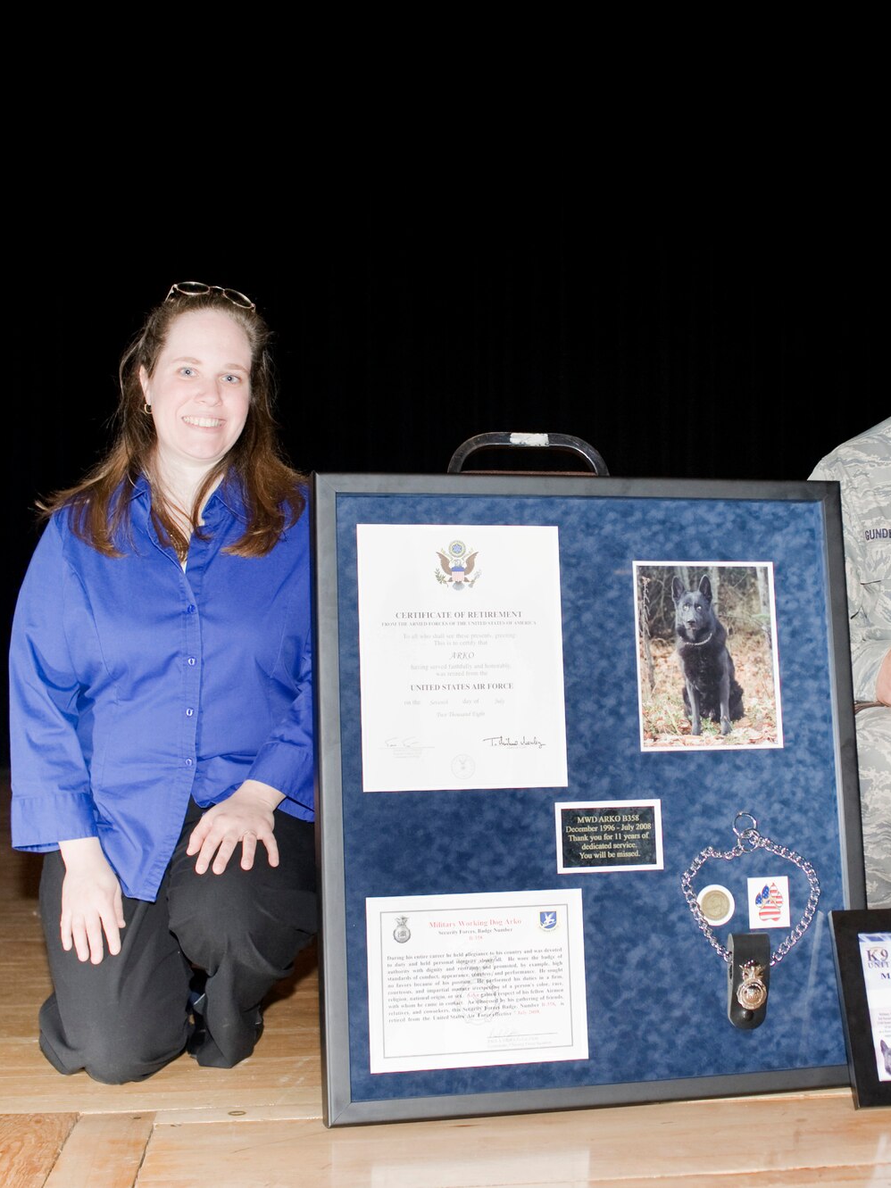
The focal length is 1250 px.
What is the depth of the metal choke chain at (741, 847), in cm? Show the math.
Endpoints: (698, 853), (799, 940)
Physical size ≈ 17.3 cm
Size in the image = sqrt((799 - 698)^2 + (940 - 853)^2) = 133 px
Distance from the camera = focal length * physical size / size in the image = 1250 * 17.3 / 133 = 162.6 cm
